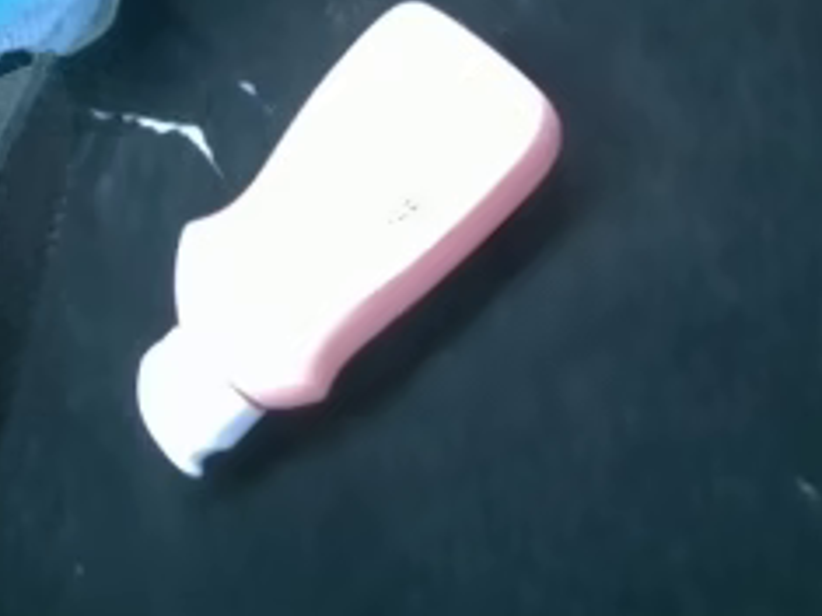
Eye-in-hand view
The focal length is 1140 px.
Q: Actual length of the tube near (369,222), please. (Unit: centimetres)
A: about 11.8cm
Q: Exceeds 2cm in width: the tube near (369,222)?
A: yep
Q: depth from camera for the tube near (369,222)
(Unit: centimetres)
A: about 25.4cm
